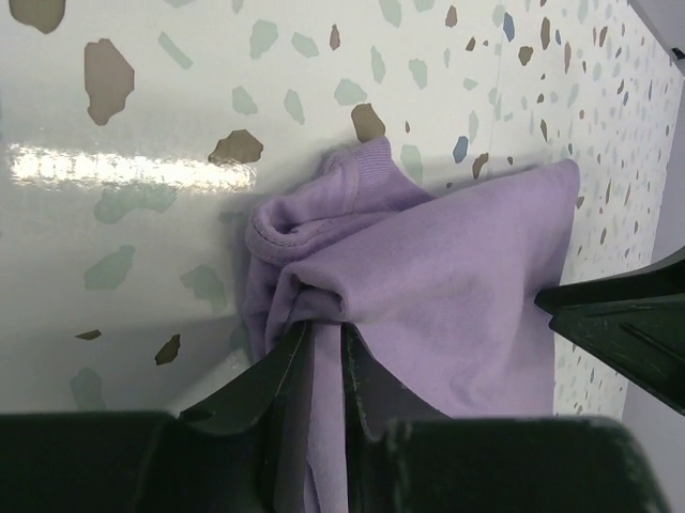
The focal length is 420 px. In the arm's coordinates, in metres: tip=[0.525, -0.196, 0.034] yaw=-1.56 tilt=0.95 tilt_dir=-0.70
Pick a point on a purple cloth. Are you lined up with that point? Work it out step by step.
Purple cloth: at (436, 278)
Where the gripper would land if it went straight down: (324, 327)
Gap right in the image ~ 0.056 m
Gap up in the image ~ 0.011 m
Image right, in the arm's axes = (cos(yaw), sin(yaw)) = (cos(-1.56), sin(-1.56)) = (0.011, -1.000)
Image up, in the arm's axes = (-sin(yaw), cos(yaw)) = (1.000, 0.011)
Move = gap right * image right + gap up * image up = 0.056 * (0.011, -1.000) + 0.011 * (1.000, 0.011) = (0.012, -0.056) m
Goal = tip + move = (0.525, -0.196) + (0.012, -0.056) = (0.537, -0.252) m
Distance to move = sqrt(0.012**2 + (-0.056)**2) = 0.057 m
Lined up (within 0.02 m)? 0.057 >= 0.02, so no
